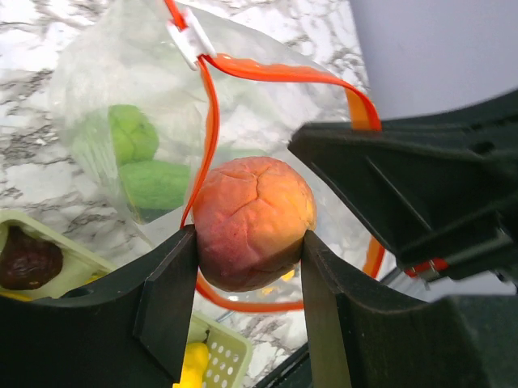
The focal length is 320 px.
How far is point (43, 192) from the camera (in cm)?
32.7
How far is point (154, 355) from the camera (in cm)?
8.3
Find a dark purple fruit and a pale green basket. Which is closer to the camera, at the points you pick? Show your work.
Dark purple fruit: pixel (31, 262), depth ≈ 27.7 cm
Pale green basket: pixel (229, 347), depth ≈ 38.1 cm
Comparison: 27.7 < 38.1
Answer: dark purple fruit
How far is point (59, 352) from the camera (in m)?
0.05
